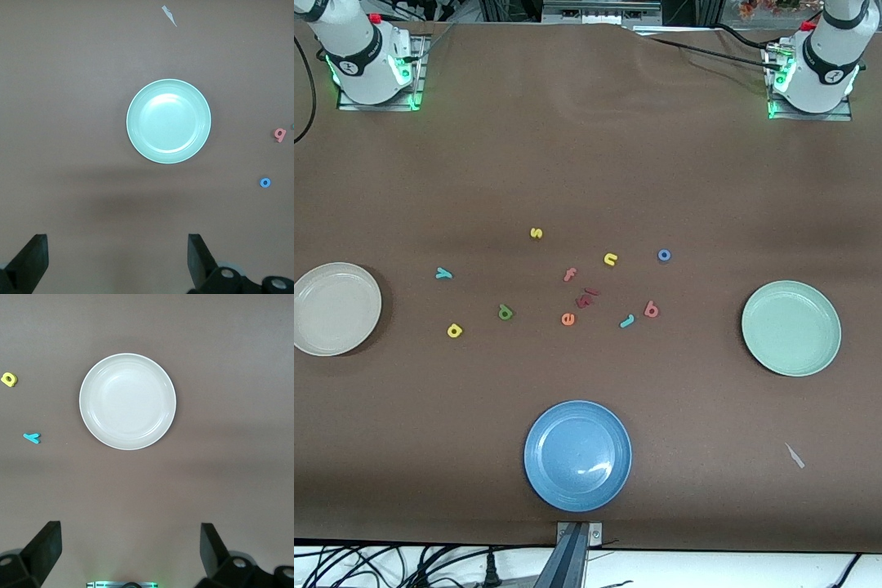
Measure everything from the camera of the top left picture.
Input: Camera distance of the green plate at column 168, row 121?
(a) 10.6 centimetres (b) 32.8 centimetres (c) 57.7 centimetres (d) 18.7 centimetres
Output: (c) 57.7 centimetres
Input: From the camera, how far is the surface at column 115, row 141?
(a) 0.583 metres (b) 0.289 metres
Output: (a) 0.583 metres
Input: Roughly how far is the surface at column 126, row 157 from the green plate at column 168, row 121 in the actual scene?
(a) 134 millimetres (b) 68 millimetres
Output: (a) 134 millimetres
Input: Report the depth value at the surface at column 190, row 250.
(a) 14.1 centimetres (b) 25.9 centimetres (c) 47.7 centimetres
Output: (a) 14.1 centimetres
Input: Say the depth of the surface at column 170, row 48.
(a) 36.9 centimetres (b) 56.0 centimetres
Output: (b) 56.0 centimetres
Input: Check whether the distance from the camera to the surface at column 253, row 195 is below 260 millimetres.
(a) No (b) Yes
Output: (a) No
